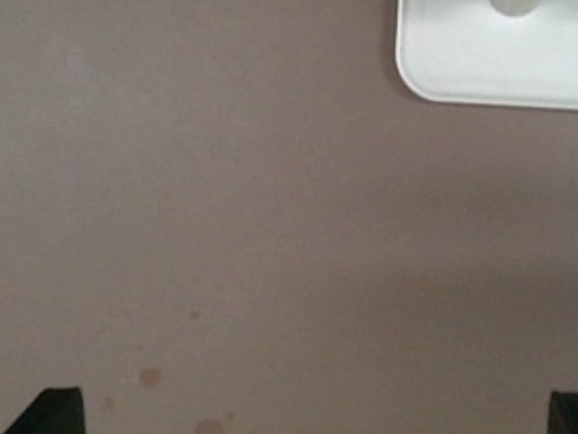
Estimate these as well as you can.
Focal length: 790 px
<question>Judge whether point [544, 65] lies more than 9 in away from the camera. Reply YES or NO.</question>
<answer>YES.</answer>
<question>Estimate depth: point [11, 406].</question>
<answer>About 23.3 in.</answer>
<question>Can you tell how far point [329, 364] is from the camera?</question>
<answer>About 23.2 in.</answer>
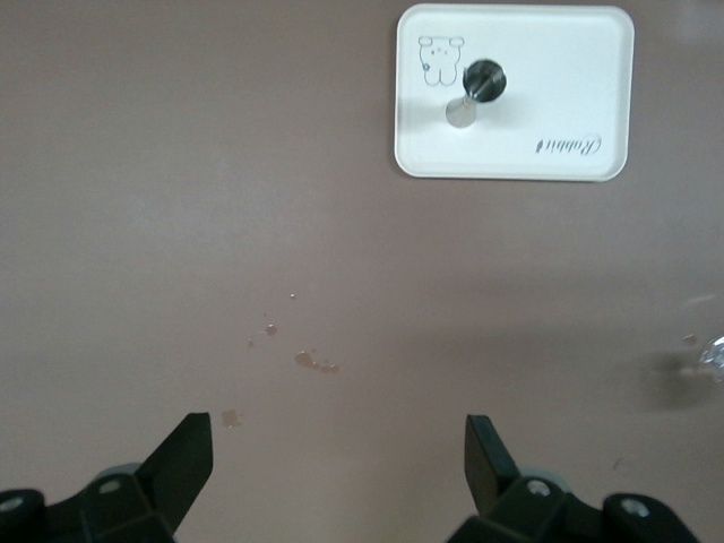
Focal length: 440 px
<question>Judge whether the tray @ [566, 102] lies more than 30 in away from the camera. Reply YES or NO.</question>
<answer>NO.</answer>
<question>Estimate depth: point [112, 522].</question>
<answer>About 3.6 in.</answer>
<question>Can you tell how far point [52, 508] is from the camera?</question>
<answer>About 4.2 in.</answer>
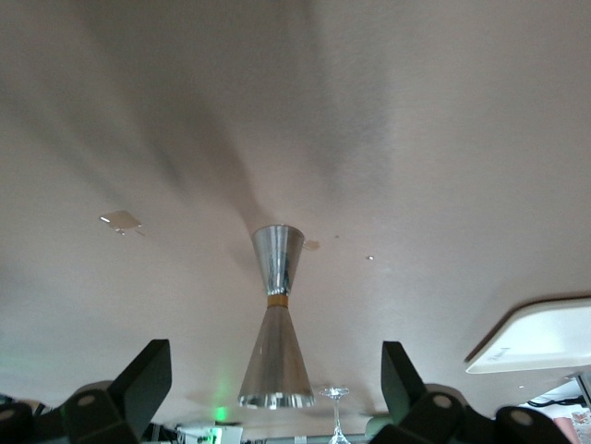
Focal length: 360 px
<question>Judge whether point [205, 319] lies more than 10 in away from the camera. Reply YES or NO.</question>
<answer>YES.</answer>
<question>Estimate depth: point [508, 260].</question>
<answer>About 12.5 in.</answer>
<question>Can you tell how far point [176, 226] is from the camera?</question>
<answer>About 10.1 in.</answer>
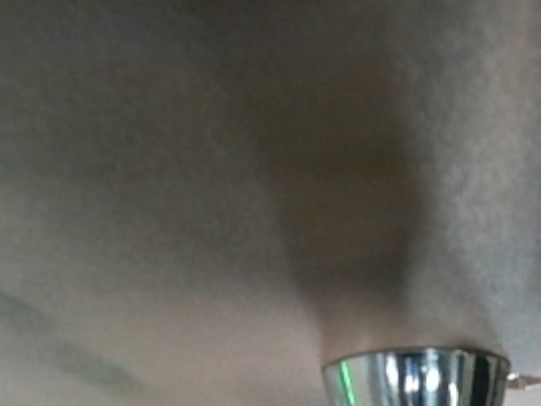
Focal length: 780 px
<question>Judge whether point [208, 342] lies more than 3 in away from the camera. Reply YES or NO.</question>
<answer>YES.</answer>
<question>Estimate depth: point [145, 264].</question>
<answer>About 4.3 in.</answer>
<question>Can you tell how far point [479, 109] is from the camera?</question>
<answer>About 2.8 in.</answer>
